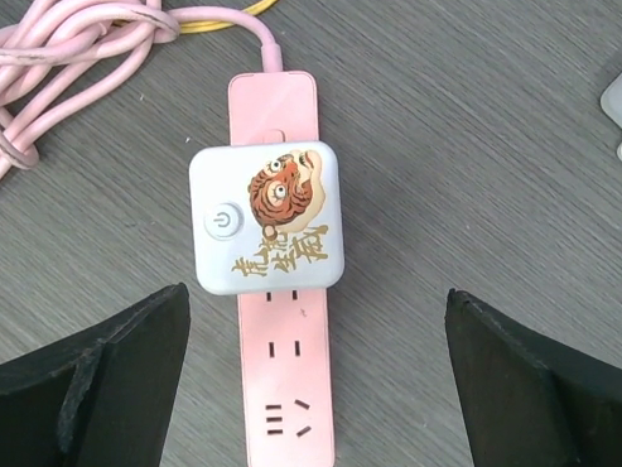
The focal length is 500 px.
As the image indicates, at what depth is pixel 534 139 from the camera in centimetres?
26.4

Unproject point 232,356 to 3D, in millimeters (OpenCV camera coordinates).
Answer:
(-43, 68, 272)

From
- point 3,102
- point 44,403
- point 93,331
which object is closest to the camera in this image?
point 44,403

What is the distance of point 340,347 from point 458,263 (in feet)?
0.260

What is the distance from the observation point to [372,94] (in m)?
0.269

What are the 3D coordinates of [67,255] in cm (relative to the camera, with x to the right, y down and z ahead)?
(-13.5, 1.2, 27.6)

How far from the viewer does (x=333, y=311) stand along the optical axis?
0.883ft

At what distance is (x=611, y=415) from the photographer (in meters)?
0.063

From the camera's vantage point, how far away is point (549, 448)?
80 millimetres

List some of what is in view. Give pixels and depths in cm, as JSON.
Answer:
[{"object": "pink power strip", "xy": [285, 408], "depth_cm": 24.2}, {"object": "white tiger-print adapter", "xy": [266, 216], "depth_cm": 18.5}]

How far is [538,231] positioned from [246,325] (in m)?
0.163

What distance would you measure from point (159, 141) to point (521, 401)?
23.5 centimetres

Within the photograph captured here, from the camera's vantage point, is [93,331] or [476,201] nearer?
[93,331]

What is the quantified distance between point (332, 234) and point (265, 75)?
10.2cm

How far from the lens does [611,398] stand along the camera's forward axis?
0.067 metres

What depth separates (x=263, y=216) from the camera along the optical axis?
185 mm

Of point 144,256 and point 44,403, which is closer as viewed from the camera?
point 44,403

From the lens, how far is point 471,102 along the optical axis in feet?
0.873
